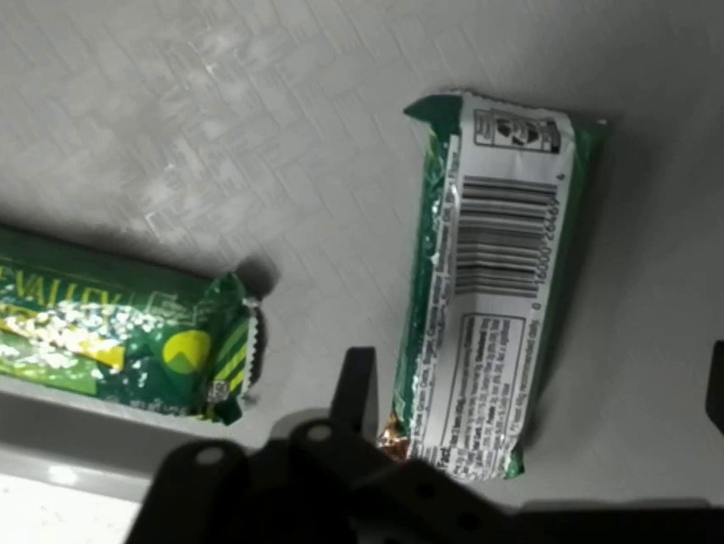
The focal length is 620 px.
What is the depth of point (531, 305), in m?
0.172
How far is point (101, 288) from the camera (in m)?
0.171
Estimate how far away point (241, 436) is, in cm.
21.3
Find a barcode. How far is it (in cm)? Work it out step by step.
Pixel: (506, 206)
Edges: (498, 295), (510, 179)
Size in the image = √((510 - 498)² + (295 - 179)²) = 117 px
Actual size ≈ 3.1 cm
Distance = focal length · actual size / size in the image = 620 · 3.1 / 117 = 16.4 cm
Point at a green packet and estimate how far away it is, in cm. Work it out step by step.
Pixel: (12, 304)
Edges: (47, 385), (75, 247)
Size in the image = √((75 - 47)² + (385 - 247)²) = 141 px
Actual size ≈ 4.1 cm
Distance = focal length · actual size / size in the image = 620 · 4.1 / 141 = 18.0 cm
